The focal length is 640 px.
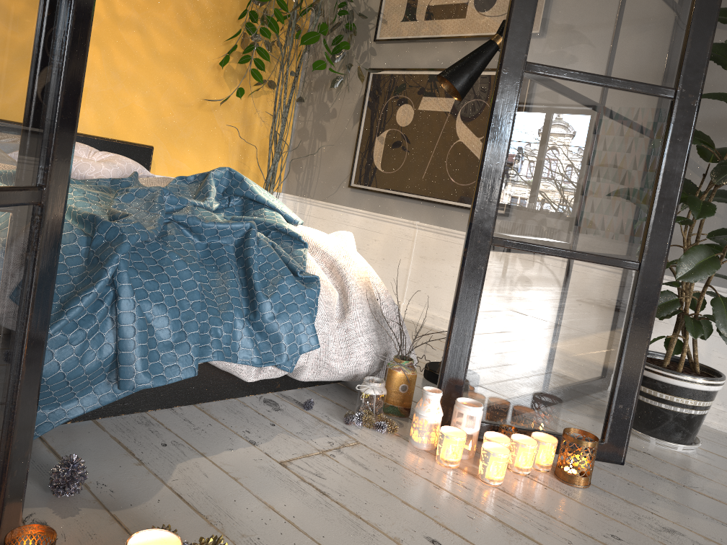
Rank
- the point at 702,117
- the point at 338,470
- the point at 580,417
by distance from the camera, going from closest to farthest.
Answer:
the point at 338,470 < the point at 580,417 < the point at 702,117

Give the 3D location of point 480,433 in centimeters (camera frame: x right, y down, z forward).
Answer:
(38, 52, 210)

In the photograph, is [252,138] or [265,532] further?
[252,138]

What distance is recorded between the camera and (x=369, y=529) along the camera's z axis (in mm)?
1487

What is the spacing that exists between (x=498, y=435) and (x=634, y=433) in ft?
2.65

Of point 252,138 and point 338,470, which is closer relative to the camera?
point 338,470

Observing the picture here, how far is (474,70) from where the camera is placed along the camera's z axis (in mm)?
2519

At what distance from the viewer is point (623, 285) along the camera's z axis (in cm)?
205

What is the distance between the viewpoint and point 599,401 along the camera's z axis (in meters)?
2.11

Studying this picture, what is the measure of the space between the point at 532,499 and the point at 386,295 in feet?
3.27

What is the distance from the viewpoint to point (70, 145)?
106 centimetres

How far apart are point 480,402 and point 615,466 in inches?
21.0

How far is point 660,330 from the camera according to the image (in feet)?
9.70

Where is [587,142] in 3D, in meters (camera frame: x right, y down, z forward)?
(0.71, -0.41, 1.99)

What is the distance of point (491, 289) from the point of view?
80.7 inches

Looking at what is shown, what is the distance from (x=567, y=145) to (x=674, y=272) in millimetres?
939

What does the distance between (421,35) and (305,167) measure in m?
1.30

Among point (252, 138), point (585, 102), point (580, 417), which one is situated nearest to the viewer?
point (585, 102)

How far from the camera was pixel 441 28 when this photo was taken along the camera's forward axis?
380 centimetres

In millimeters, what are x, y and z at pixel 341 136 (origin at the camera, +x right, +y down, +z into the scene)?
(-154, -948, 4400)

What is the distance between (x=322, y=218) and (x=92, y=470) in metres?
3.13

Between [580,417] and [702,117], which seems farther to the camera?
[702,117]

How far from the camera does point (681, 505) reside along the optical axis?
1.92 meters
